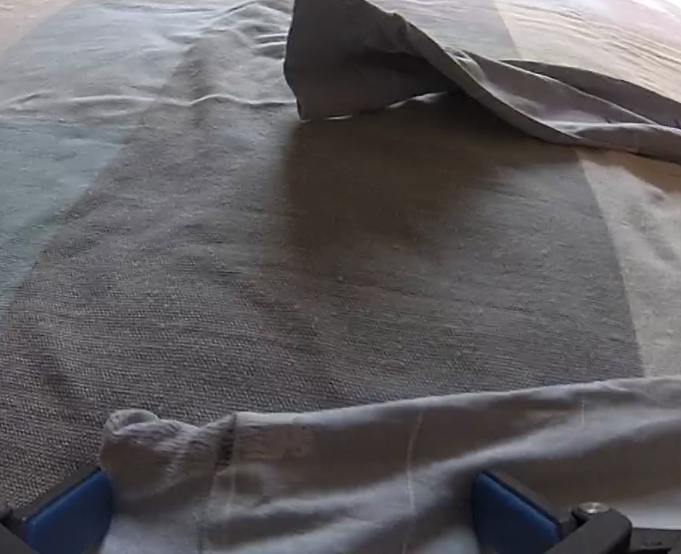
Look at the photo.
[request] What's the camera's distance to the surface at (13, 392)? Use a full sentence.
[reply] From the lens, the surface at (13, 392) is about 159 millimetres away.
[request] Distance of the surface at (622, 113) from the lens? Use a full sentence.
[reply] In camera coordinates, the surface at (622, 113) has a depth of 326 millimetres.
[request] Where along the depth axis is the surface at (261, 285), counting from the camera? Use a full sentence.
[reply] The distance from the camera to the surface at (261, 285) is 198 millimetres.
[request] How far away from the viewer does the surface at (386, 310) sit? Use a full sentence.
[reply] The range from the camera to the surface at (386, 310) is 193 millimetres.
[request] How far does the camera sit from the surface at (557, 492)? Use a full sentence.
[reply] The distance between the lens and the surface at (557, 492) is 145 millimetres.
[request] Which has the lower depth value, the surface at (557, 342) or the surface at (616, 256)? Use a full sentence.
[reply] Measured from the camera, the closer of the surface at (557, 342) and the surface at (616, 256) is the surface at (557, 342).
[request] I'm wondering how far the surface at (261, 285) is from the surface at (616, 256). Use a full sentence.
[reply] The Euclidean distance from the surface at (616, 256) to the surface at (261, 285) measures 152 millimetres.
